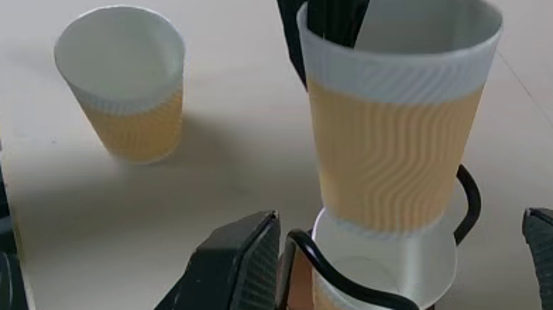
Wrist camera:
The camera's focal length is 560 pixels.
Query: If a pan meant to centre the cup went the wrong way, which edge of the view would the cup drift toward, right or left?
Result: Left.
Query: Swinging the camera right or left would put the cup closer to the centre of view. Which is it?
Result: Left.
